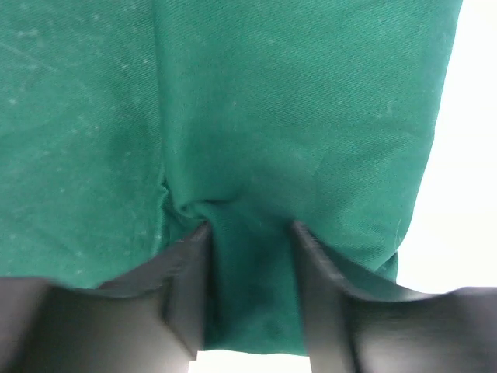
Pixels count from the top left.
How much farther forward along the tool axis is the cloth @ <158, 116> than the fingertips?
0.9 inches along the approach axis.
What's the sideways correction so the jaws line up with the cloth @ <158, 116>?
Roughly 1.5 inches left.
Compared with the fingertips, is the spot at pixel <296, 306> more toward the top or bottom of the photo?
The spot at pixel <296, 306> is closer to the bottom edge than the fingertips.
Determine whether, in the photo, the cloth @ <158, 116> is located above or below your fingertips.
In the photo, the cloth @ <158, 116> is above the fingertips.
